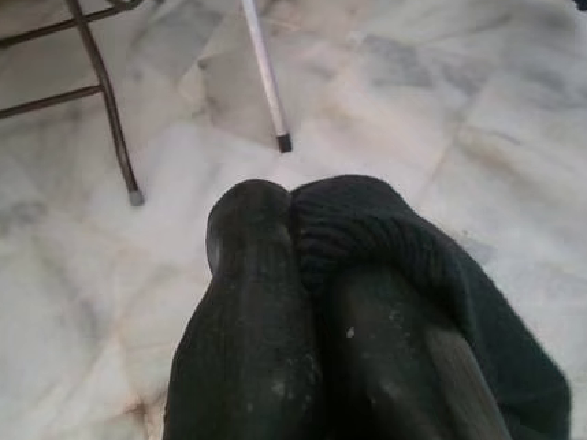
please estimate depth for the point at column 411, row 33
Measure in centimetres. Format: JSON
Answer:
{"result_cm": 105.4}
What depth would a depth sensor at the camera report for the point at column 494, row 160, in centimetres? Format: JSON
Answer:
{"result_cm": 89.2}
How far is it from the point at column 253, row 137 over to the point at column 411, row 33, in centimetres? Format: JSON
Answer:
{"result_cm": 36.9}
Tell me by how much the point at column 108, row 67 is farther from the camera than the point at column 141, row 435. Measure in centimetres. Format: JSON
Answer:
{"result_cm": 40.8}
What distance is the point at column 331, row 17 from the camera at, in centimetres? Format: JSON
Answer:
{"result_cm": 112.6}
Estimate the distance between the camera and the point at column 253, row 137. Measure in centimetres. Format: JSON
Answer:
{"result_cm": 101.2}
